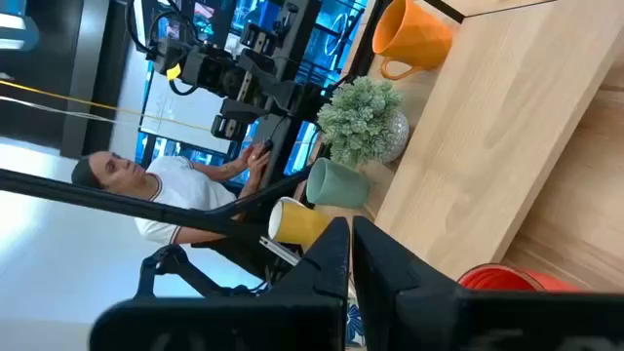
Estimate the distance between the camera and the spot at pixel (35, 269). 2.81 m
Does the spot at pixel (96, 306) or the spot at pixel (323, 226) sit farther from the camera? the spot at pixel (96, 306)
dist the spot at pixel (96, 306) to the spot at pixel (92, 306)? 0.03 m
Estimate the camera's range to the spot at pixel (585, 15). 0.26 m
